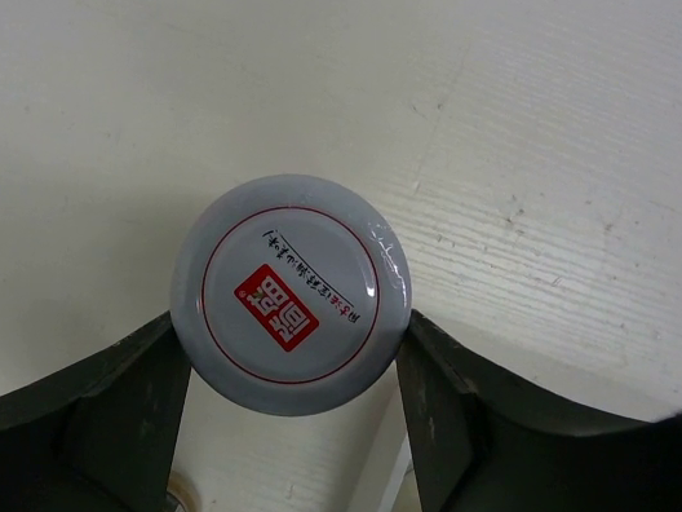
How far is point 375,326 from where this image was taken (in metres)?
0.127

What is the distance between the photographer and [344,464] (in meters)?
0.222

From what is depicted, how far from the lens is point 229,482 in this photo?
8.59 inches

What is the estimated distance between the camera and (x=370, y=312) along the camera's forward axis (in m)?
0.126

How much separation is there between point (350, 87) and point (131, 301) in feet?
0.443

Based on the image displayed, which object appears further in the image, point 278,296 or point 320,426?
point 320,426

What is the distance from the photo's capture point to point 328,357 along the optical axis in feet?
0.411

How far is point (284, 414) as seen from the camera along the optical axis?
126 mm

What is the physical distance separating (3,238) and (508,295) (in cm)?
22.5

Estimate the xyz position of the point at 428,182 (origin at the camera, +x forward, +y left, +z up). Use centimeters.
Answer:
(22.5, -3.8, 3.2)

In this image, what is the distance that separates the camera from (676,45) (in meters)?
0.233

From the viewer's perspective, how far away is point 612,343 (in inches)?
9.08

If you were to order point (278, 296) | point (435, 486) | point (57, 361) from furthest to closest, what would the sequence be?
point (57, 361) → point (278, 296) → point (435, 486)

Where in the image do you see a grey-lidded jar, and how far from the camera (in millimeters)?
[291, 294], 125 millimeters

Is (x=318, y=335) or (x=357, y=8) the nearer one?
(x=318, y=335)

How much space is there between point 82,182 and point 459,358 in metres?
0.185

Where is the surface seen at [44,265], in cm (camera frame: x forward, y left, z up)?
(21.3, 13.1, -0.4)

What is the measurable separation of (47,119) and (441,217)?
17.9 cm
